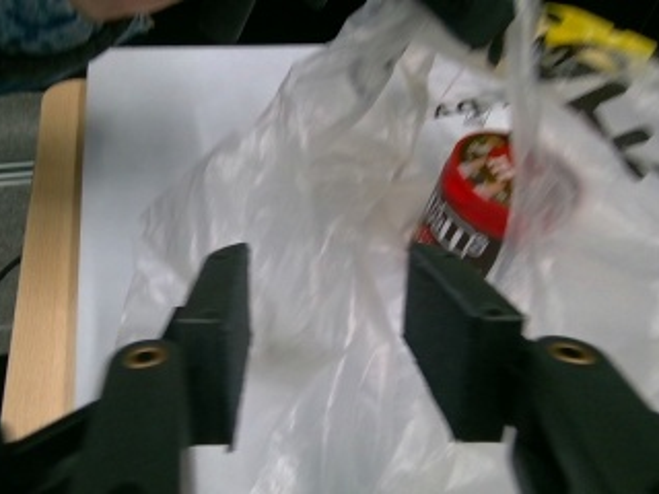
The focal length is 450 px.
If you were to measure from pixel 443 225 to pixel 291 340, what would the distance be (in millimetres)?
98

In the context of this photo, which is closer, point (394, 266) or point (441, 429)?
point (441, 429)

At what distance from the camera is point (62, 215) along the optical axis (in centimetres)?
27.4

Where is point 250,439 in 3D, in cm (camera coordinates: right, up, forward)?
(-3.6, -8.7, 19.9)

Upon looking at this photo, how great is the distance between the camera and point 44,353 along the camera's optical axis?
220mm

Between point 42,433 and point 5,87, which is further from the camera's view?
point 5,87

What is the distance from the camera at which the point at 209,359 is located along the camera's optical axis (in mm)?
70

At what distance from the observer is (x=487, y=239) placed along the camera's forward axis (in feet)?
0.726

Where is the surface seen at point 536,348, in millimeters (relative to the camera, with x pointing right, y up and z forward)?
(31, -16, 71)

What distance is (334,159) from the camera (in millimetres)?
303

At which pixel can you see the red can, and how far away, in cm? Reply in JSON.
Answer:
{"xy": [476, 194], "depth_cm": 21.2}

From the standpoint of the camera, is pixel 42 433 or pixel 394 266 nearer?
pixel 42 433

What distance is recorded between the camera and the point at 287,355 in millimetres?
228

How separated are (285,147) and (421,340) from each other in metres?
0.247

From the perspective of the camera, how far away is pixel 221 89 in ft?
1.156

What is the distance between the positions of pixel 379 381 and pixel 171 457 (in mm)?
192

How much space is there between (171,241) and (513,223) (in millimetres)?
183

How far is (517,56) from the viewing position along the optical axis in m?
0.194
